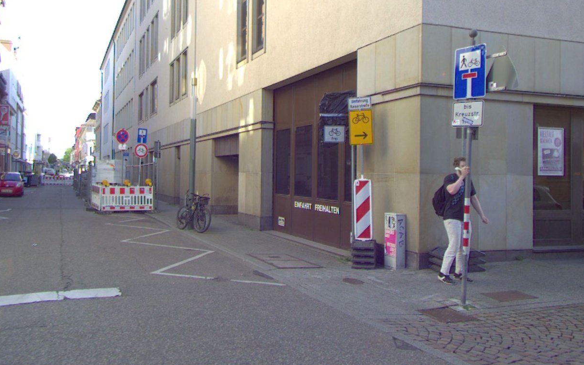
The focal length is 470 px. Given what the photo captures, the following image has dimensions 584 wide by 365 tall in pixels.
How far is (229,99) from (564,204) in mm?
10376

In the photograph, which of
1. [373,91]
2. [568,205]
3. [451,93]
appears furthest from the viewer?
[568,205]

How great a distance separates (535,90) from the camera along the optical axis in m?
9.15

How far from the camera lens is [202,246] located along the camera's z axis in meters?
10.1

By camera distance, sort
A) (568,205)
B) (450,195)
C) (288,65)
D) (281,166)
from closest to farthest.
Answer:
(450,195) → (568,205) → (288,65) → (281,166)

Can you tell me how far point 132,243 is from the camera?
33.2 ft

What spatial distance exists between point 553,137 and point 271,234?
667cm

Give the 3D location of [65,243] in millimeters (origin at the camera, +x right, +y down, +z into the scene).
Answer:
(-4914, 1274, 9798)

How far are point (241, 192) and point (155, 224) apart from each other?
3.02 meters

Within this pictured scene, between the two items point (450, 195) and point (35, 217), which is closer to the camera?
point (450, 195)

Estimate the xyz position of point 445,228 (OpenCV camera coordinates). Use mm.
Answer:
(2232, 648, 7380)

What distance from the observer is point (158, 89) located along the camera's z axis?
1079 inches

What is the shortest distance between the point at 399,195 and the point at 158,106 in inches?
848

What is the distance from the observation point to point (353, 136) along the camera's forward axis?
8.97 meters

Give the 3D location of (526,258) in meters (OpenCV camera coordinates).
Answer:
(4.06, 1.27, 8.96)

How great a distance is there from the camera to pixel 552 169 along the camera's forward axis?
9643mm

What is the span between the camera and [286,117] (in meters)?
13.5

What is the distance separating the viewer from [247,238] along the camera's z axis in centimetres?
1177

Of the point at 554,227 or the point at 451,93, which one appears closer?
the point at 451,93

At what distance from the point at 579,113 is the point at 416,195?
4118 millimetres

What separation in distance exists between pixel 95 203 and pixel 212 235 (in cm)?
941

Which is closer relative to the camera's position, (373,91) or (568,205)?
(373,91)

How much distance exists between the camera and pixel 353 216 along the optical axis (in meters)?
8.87
